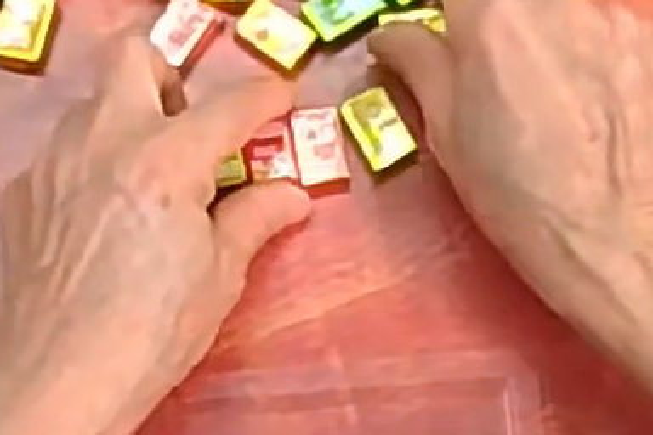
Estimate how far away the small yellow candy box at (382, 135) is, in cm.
42.3
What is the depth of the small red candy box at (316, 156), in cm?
42.1
